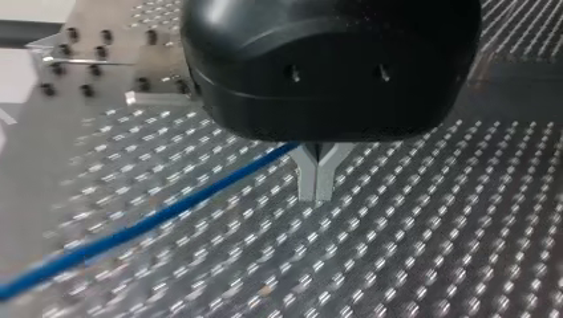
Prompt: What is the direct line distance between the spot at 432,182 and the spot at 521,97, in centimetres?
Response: 19

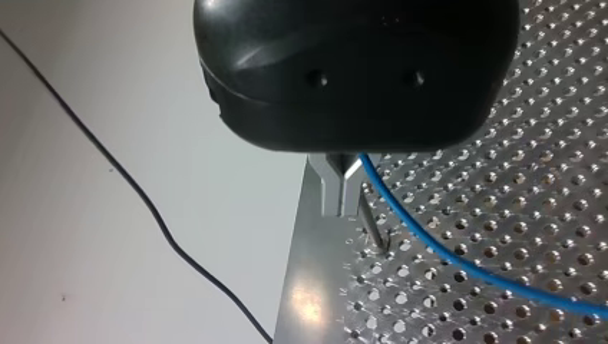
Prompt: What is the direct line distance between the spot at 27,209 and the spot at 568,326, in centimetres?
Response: 147

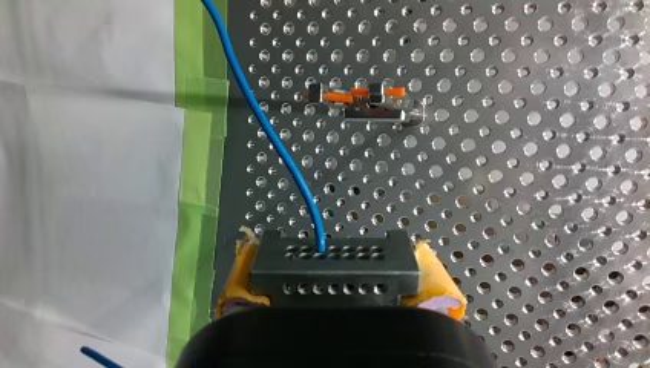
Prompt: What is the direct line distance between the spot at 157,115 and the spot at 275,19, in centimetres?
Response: 14

